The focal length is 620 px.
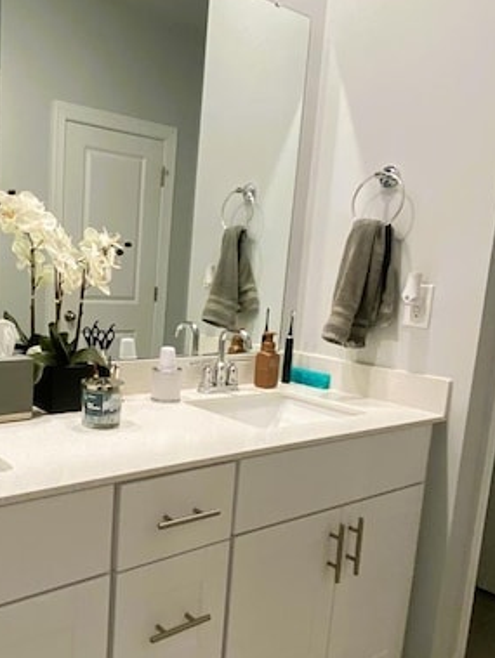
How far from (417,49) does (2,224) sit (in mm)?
1268

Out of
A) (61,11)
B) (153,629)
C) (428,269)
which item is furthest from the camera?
(428,269)

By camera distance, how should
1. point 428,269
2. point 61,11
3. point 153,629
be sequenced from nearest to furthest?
point 153,629 → point 61,11 → point 428,269

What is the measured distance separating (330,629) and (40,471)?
965 mm

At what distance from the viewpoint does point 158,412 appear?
1581 mm

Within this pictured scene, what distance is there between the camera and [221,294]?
2.01 meters

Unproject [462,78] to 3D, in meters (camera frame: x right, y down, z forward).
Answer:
(0.54, -0.65, 1.83)

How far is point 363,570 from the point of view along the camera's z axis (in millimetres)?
1677

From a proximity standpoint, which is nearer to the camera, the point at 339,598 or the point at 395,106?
the point at 339,598

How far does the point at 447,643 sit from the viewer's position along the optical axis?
6.37ft

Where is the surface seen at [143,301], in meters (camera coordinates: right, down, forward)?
(-0.32, -0.08, 1.80)

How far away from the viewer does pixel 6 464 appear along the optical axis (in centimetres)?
106

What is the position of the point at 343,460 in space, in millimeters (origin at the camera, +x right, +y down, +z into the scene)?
(213, 323, 1545)

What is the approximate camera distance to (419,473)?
5.97 ft

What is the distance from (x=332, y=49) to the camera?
213 centimetres

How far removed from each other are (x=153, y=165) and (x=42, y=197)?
14.7 inches

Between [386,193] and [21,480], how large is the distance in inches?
56.2

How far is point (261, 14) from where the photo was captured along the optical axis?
77.9 inches

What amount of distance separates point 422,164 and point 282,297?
1.88 ft

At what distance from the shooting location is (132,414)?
5.06 feet

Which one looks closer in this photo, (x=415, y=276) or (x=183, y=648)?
(x=183, y=648)

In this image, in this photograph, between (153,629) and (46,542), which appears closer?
(46,542)

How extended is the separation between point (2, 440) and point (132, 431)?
295mm
